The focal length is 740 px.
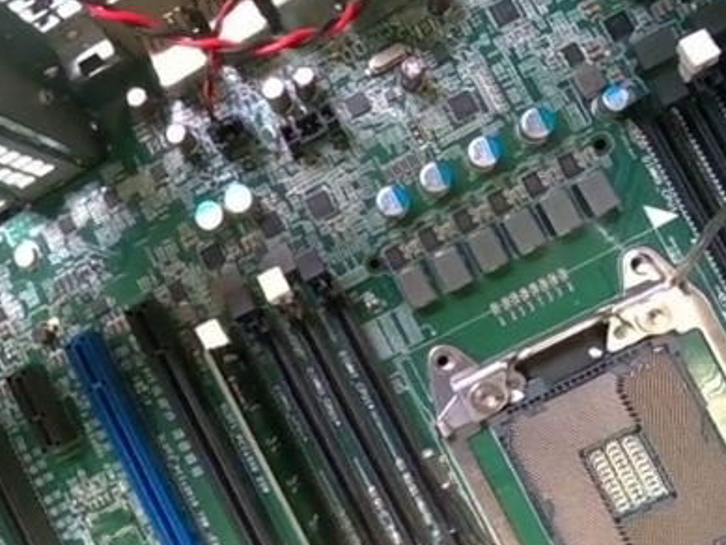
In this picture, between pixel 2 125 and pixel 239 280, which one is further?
pixel 239 280

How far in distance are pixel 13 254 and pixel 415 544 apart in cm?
14.4

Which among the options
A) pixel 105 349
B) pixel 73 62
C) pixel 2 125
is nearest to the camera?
pixel 2 125

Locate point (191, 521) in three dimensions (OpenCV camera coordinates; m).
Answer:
(-0.049, 0.071, 0.203)

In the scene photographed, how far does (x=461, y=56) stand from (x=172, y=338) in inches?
4.39

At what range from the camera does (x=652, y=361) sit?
0.661 ft

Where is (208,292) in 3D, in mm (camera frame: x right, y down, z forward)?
(-45, 6, 208)

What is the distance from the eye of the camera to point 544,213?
0.200 meters

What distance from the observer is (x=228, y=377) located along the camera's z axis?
0.595 feet

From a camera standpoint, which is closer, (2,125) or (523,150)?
(2,125)

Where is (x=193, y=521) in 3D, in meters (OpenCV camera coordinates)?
(-0.049, 0.072, 0.204)

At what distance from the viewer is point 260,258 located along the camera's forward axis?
8.18 inches

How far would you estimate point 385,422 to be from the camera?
0.200 m

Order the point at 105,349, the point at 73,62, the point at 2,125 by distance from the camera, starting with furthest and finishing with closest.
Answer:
the point at 105,349, the point at 73,62, the point at 2,125

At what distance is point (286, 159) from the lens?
209 millimetres

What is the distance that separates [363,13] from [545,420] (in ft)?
0.395

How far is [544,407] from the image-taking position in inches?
7.95

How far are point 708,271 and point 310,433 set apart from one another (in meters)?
0.113

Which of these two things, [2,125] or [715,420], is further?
[715,420]

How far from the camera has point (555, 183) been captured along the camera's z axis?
0.676 ft

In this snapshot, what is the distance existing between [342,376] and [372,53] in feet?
0.295

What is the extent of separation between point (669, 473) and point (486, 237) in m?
0.078

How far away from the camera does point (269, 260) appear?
20.1cm
